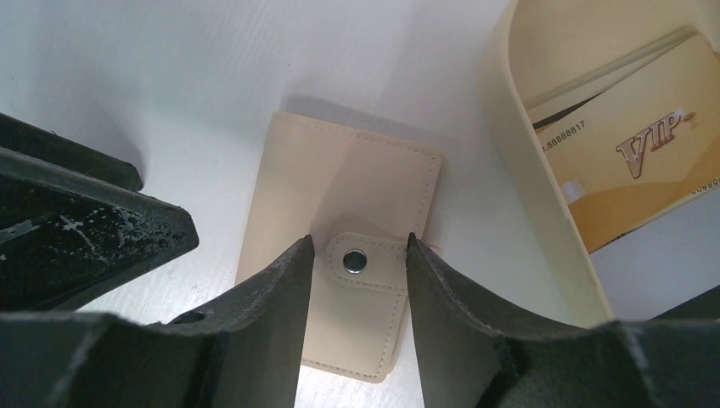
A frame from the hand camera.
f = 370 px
Prompt: If this photo were rotated a quarter turn clockwise, which part would the card printed VIP end up in, top or bottom?
Response: bottom

Prompt: Would someone who claims the card printed VIP lies right of the image centre be mistaken?
Response: no

